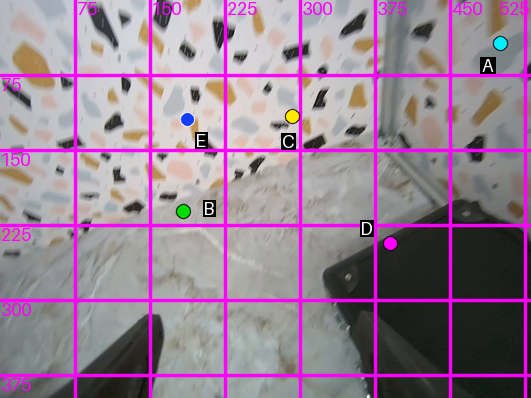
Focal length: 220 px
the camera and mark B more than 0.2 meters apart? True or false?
True

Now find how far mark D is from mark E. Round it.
0.42 meters

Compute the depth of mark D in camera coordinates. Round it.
0.27 meters

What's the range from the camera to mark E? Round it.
0.46 meters

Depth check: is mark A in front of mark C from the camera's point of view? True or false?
True

